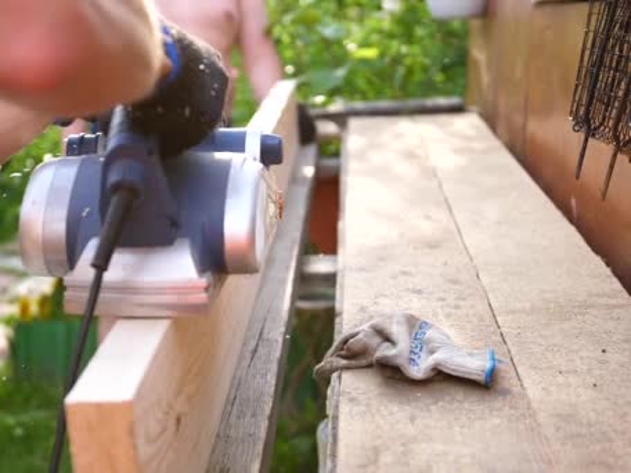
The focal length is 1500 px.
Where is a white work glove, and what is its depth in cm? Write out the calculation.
Position in the image: (407, 350)
Edges: (334, 345), (496, 358)
Span in the image = √((496 - 334)² + (358 - 345)²) = 163 px
Actual span ≈ 16.3 cm
Distance from the camera = focal length × actual span / span in the image = 1500 × 16.3 / 163 = 150.0 cm
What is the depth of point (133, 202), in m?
1.411
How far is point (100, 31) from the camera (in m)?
1.177
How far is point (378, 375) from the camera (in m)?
1.496
